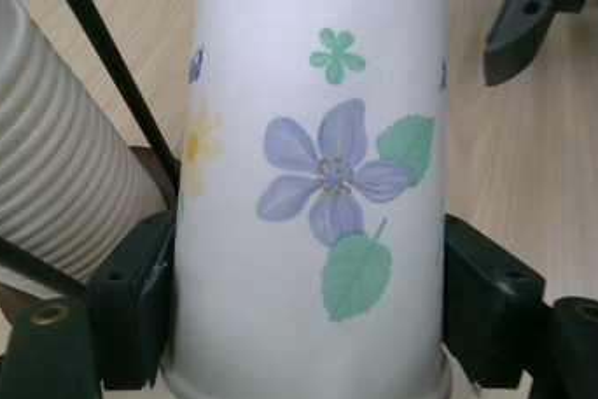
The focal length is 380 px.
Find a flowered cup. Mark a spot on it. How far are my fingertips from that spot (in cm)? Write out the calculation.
Where the fingertips would meet: at (293, 235), depth ≈ 11.4 cm
Flowered cup: at (310, 238), depth ≈ 5.5 cm
Ahead = object depth - fingertip depth = 5.5 - 11.4 = -5.9 cm
Right of the fingertips ≈ -0.2 cm
Down from the fingertips ≈ -0.3 cm
Straight-line distance = √(ahead² + right² + down²) = √((-5.9)² + (-0.2)² + (-0.3)²) = 5.9 cm
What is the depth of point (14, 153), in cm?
9.8
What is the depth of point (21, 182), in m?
0.104
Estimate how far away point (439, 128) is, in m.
0.063
